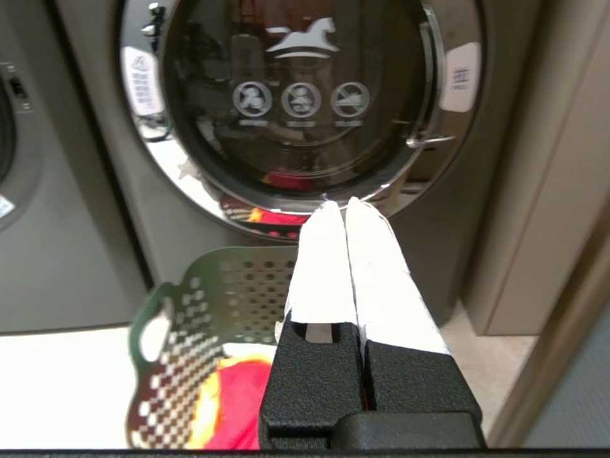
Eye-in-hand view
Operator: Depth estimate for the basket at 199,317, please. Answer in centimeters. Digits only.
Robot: 73.4
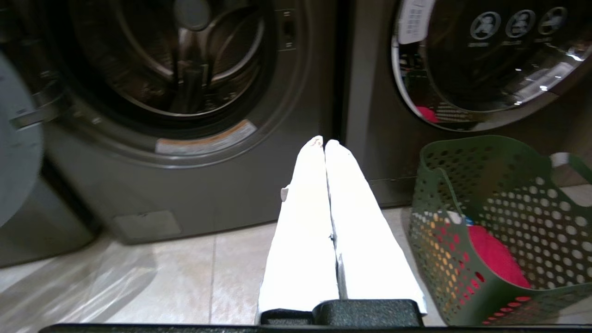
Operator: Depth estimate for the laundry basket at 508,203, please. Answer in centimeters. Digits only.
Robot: 76.0
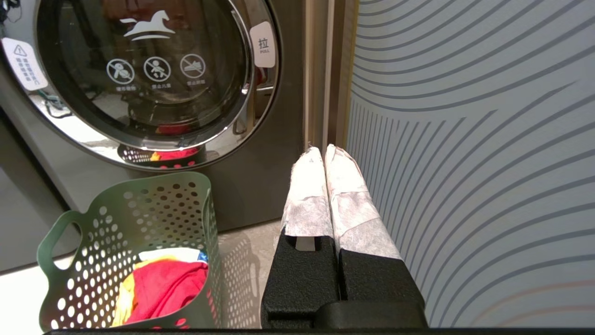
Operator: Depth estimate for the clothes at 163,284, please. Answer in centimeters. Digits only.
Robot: 71.3
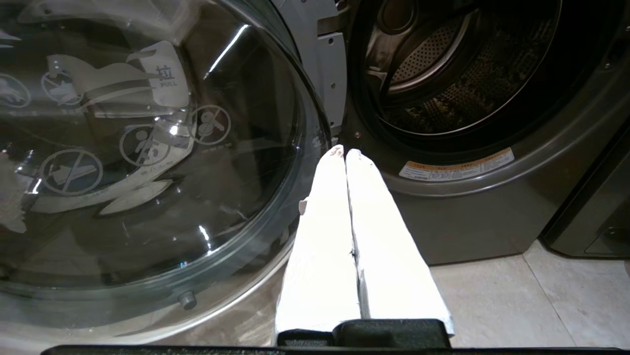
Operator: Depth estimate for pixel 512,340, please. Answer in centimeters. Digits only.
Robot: 72.3
